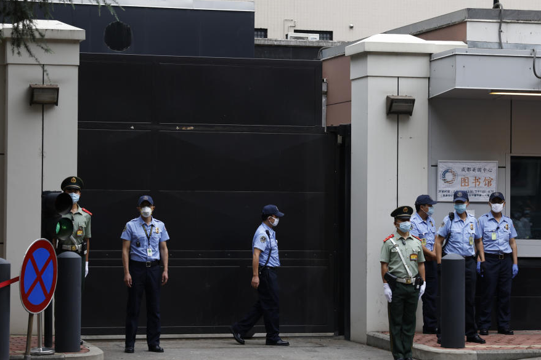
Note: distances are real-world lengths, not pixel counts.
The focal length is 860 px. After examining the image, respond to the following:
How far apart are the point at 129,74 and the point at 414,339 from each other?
5.34 m

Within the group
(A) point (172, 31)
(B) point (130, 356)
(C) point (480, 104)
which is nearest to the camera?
(B) point (130, 356)

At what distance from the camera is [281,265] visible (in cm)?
1236

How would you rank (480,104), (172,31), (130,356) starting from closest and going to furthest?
(130,356) → (480,104) → (172,31)

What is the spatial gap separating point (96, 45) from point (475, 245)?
26.1 ft

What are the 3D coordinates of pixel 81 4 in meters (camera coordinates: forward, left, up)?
(15.82, 3.47, 3.22)

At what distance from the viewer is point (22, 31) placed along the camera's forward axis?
33.4 feet

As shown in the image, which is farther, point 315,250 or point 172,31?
point 172,31

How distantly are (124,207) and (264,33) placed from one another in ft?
64.7

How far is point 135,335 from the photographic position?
10681mm

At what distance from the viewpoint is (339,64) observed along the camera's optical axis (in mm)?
15500

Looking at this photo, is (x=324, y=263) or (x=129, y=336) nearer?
(x=129, y=336)

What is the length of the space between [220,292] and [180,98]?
9.20 ft

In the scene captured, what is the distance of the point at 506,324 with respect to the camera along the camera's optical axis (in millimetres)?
12019

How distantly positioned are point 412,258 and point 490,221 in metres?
2.29

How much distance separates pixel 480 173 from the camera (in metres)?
12.4

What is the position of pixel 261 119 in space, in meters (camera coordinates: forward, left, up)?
(12.44, 0.13, 0.87)

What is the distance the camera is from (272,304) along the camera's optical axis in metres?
11.4

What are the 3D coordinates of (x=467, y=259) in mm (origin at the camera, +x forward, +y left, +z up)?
(11498, -2634, -1060)

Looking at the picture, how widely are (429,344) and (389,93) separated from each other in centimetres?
357

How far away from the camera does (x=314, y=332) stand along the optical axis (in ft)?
40.8

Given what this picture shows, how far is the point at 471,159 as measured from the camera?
12.4 m
